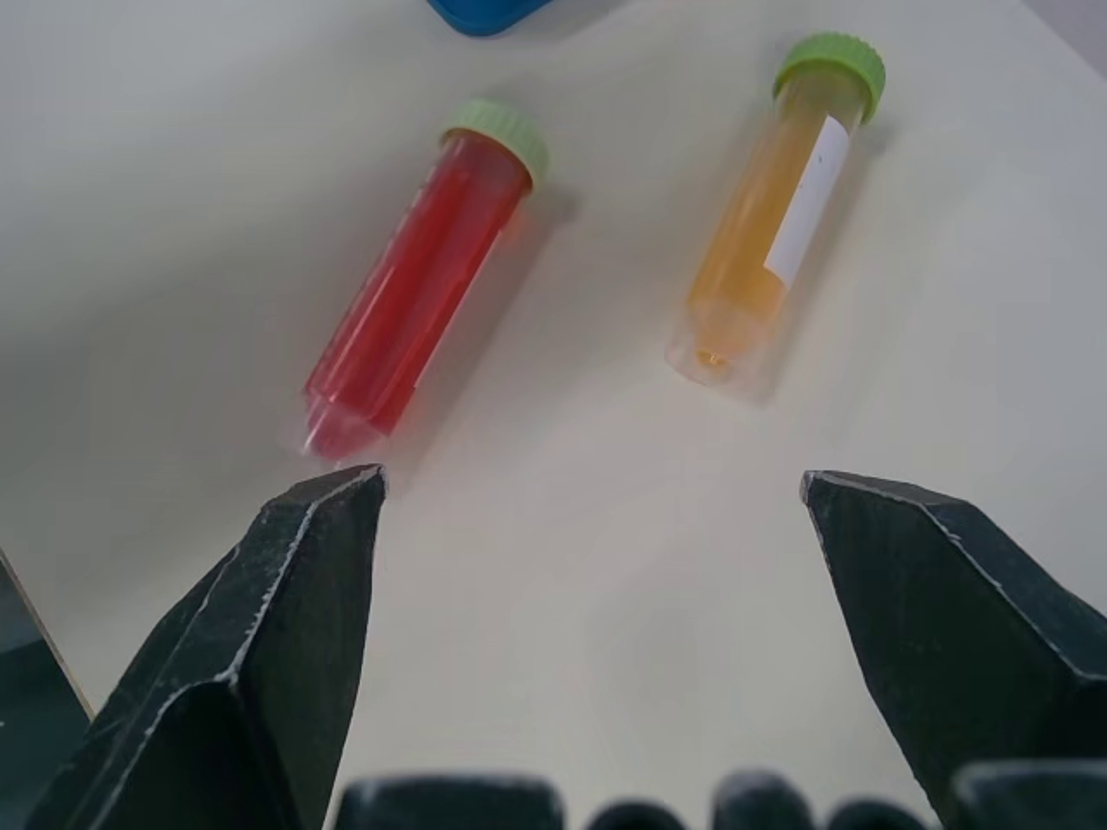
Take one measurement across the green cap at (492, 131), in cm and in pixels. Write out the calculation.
Physical size ≈ 3.2 cm
Opposite edges: (458, 111), (547, 163)
Size in pixels = √((547 - 458)² + (163 - 111)²) = 103 px
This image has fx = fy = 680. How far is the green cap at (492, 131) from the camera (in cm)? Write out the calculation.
Distance = focal length × physical size / size in pixels = 680 × 3.2 / 103 = 21.1 cm
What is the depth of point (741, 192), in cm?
22.7
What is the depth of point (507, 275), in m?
0.222
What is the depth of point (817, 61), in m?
0.221
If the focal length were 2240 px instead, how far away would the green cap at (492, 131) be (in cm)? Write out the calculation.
Distance = focal length × physical size / size in pixels = 2240 × 3.2 / 103 = 69.6 cm
